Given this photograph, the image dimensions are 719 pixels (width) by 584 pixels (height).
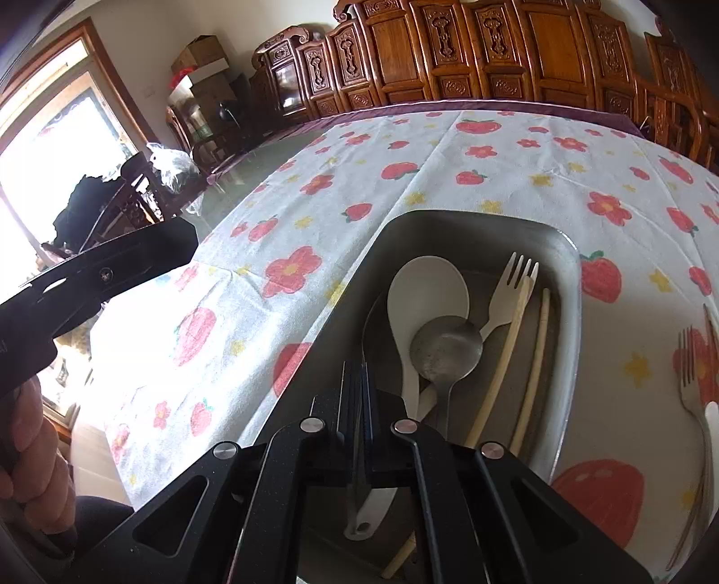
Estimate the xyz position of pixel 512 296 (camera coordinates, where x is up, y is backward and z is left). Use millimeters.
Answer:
(4, -155, -98)

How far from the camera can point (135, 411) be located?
0.229 metres

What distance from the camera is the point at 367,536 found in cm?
10.7

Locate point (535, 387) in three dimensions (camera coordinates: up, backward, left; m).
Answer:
(-0.047, -0.127, -0.099)

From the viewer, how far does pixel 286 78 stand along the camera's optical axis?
1187 millimetres

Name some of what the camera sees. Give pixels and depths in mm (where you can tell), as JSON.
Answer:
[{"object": "white spoon", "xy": [427, 288], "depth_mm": 165}, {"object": "metal fork", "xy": [692, 387]}, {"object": "grey metal tray", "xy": [571, 270], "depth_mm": 118}, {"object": "pale plastic fork", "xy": [512, 288], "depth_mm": 157}, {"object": "metal spoon", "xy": [445, 348], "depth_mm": 155}]

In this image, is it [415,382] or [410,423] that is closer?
[410,423]

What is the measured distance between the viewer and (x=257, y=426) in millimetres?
176

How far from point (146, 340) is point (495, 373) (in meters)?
0.412

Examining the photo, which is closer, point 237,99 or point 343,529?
point 343,529

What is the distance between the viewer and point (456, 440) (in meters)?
0.129

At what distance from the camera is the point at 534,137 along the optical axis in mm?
295

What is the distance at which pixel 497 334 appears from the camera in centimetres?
15.7

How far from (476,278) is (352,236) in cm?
13.5

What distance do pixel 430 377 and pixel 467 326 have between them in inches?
1.62

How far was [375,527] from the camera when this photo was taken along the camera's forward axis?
107 mm

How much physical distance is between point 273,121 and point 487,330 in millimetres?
1866
